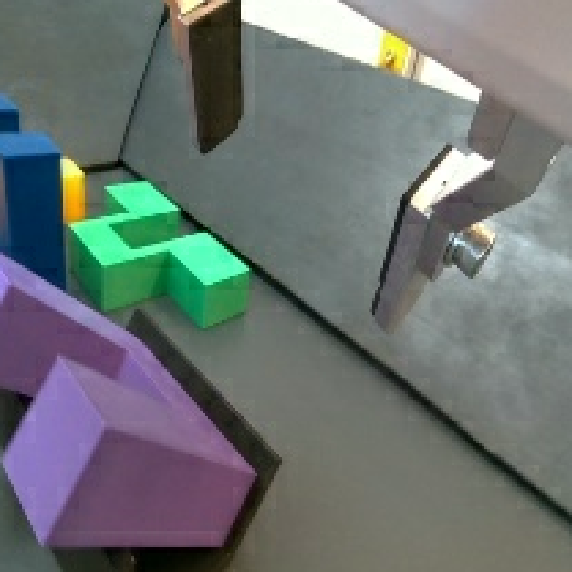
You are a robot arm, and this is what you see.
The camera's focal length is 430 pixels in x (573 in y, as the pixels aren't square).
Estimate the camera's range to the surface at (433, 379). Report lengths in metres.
0.316 m

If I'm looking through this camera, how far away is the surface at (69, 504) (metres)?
0.116 m

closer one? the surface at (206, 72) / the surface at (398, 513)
The surface at (206, 72)

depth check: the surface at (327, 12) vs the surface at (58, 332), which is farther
The surface at (327, 12)

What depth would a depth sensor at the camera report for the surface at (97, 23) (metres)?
0.529 m

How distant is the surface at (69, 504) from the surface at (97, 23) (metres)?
0.538 m

